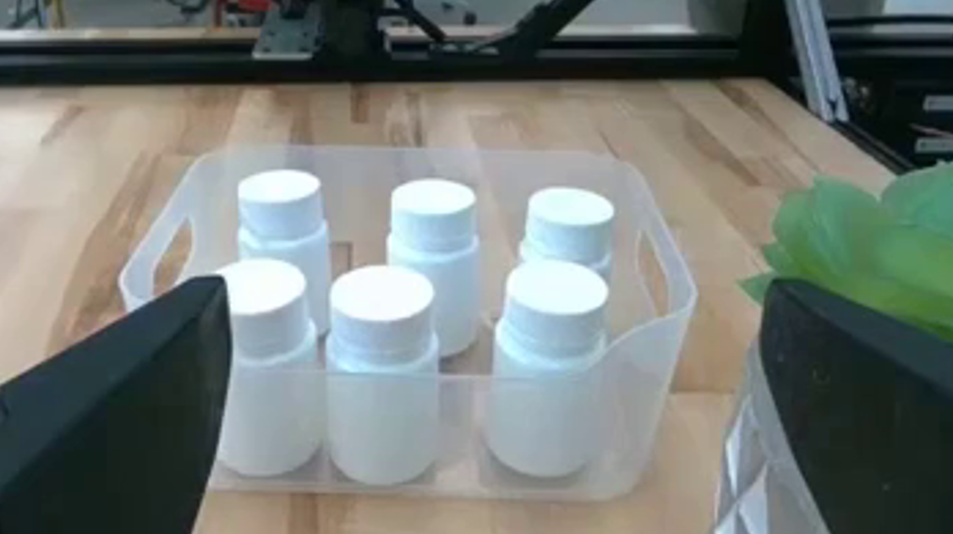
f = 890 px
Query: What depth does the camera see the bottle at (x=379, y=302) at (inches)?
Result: Roughly 12.9 in
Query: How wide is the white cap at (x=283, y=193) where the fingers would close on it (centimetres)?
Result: Roughly 3.6 cm
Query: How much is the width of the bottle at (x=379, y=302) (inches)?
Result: Roughly 1.6 in
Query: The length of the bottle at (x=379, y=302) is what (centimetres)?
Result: Roughly 8.5 cm
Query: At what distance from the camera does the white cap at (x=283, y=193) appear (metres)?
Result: Roughly 0.391 m
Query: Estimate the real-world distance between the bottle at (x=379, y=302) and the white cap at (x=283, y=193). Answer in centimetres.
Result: Roughly 8.7 cm
